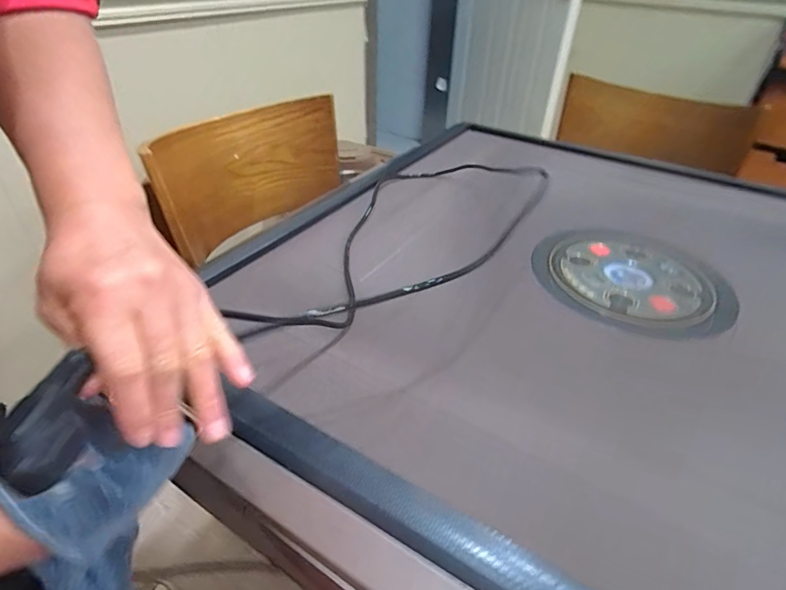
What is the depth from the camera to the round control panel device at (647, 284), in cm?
57.3
